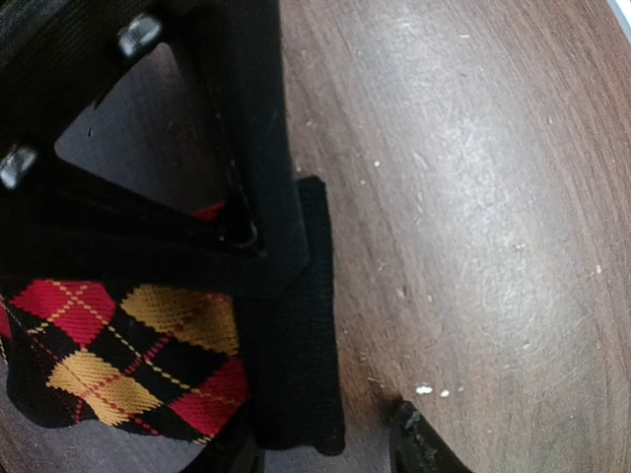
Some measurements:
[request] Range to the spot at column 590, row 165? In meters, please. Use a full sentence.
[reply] In this image, the depth of the spot at column 590, row 165 is roughly 0.080 meters.
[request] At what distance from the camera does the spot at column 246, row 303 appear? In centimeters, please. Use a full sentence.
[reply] Measured from the camera, the spot at column 246, row 303 is 8.4 centimeters away.
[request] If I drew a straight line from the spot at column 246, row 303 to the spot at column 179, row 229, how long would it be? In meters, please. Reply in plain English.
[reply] Straight-line distance, the spot at column 246, row 303 to the spot at column 179, row 229: 0.031 meters.
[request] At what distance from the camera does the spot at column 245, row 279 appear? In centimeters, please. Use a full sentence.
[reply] Seen from the camera, the spot at column 245, row 279 lies at a depth of 7.0 centimeters.
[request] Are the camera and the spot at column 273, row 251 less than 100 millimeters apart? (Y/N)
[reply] Y
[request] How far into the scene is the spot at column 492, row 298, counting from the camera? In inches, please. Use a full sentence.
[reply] The z-distance from the camera to the spot at column 492, row 298 is 3.5 inches.
